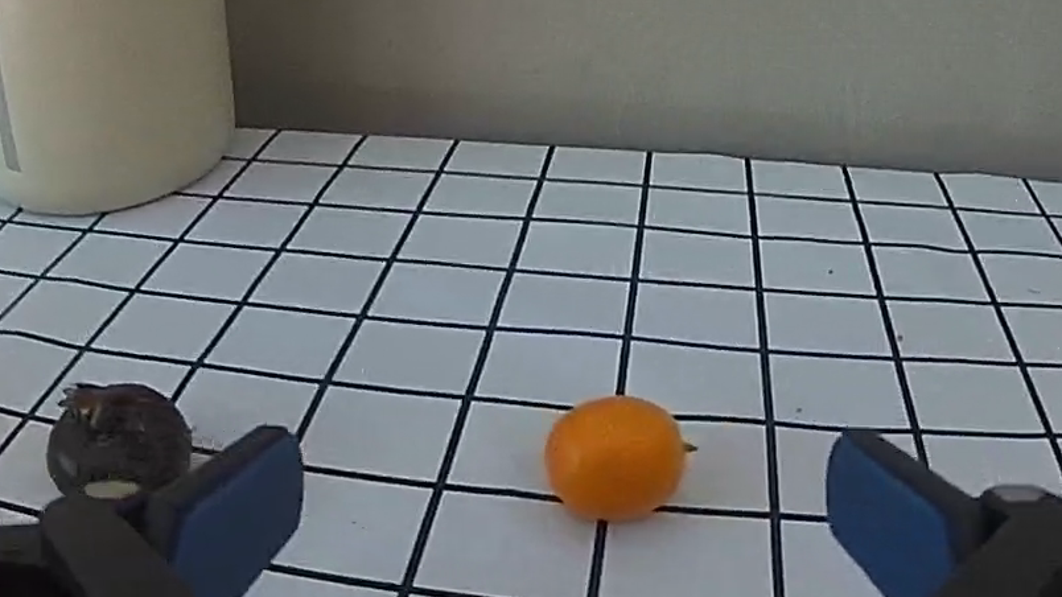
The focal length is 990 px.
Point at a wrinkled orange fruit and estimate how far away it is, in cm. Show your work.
Pixel: (612, 458)
Opposite edges: (544, 458), (684, 458)
Size in the image = 684 - 544 = 140 px
Physical size ≈ 3.6 cm
Depth = focal length · physical size / size in the image = 990 · 3.6 / 140 = 25.5 cm
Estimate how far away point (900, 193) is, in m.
0.436
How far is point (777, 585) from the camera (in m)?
0.236
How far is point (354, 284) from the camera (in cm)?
36.1
